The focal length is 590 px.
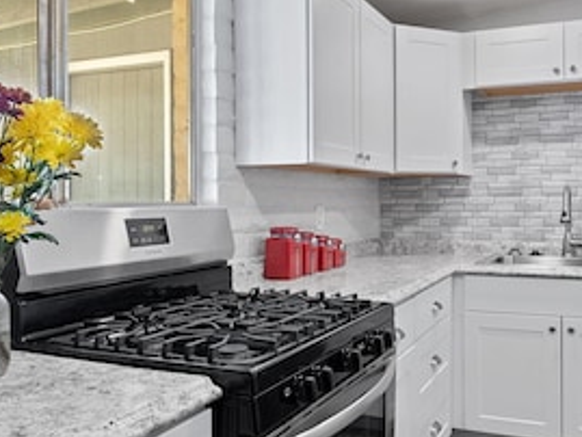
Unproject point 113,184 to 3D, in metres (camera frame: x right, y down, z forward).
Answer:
(-0.57, -0.11, 2.06)

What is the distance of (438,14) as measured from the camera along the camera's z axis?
11.4 ft

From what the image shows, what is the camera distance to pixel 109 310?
160 centimetres

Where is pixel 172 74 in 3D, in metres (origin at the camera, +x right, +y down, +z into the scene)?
(-0.43, -0.54, 2.32)

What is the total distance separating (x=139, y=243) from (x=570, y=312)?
189 cm

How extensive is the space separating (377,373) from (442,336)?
111 cm

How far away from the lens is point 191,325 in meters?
1.45

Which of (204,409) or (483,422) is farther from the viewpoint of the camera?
(483,422)

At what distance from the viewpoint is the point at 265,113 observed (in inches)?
93.0

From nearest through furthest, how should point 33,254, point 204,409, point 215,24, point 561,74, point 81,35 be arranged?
point 204,409 < point 33,254 < point 81,35 < point 215,24 < point 561,74

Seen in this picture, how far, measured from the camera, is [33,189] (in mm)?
1198

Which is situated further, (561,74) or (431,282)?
(561,74)

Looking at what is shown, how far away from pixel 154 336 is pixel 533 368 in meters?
1.95

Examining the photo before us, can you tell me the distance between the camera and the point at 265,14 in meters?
2.36

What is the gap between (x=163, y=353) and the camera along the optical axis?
118 centimetres

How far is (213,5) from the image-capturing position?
2332 millimetres

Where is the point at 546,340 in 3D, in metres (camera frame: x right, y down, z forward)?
(1.19, 0.57, 2.56)

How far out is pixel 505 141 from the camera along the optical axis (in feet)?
10.9

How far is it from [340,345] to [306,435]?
27 centimetres

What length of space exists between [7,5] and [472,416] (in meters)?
2.46

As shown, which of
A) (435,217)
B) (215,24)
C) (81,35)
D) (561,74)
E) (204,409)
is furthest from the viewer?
(435,217)

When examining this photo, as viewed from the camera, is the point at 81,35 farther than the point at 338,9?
No

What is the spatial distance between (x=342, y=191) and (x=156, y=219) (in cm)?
161
